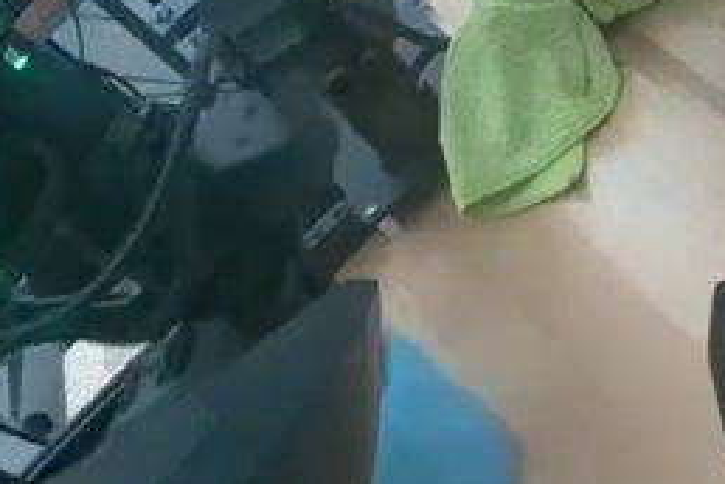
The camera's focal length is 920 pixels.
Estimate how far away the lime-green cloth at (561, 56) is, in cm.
54.7
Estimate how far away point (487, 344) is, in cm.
48.6
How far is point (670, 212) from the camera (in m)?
0.467
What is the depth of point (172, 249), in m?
0.357
